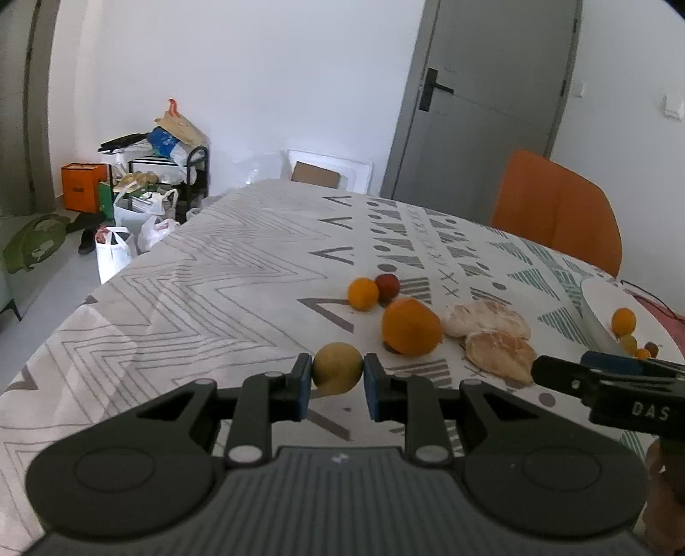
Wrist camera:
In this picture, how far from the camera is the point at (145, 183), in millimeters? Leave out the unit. 1451
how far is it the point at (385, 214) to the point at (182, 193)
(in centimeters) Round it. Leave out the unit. 151
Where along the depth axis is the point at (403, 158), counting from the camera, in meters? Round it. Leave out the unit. 1.55
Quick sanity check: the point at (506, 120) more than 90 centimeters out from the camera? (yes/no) Yes.
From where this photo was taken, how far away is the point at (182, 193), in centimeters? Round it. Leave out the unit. 155
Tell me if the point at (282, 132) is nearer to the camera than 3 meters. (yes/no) Yes.
